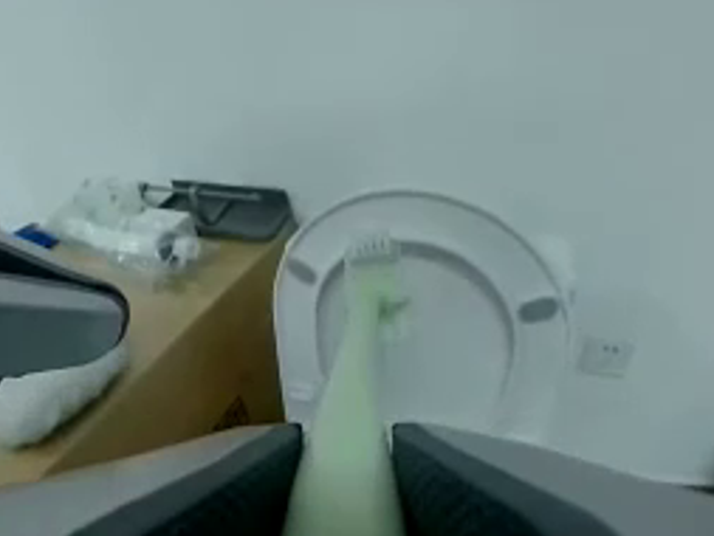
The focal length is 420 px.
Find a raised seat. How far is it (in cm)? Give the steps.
Location: (461, 320)
Opposite edges: (274, 295), (572, 326)
Size in the image = sqrt((572 - 274)^2 + (326 - 295)^2) = 300 px
Actual size ≈ 35.4 cm
Distance from the camera = focal length * actual size / size in the image = 420 * 35.4 / 300 = 49.6 cm
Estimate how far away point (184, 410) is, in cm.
55.2
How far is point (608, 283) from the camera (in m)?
0.62
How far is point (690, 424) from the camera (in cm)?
65.7
